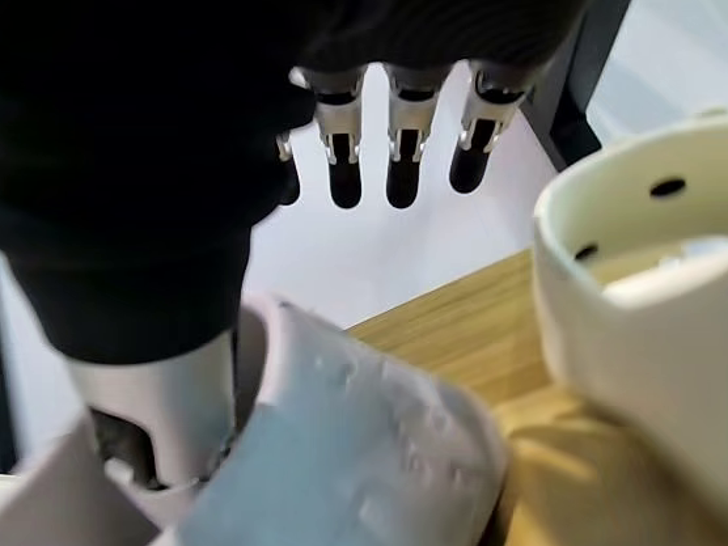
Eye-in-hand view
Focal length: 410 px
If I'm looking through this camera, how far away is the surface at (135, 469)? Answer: 63 millimeters from the camera.
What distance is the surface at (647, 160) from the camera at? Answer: Close to 131 millimeters.
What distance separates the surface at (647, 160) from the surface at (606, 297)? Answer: Estimated: 62 millimeters.
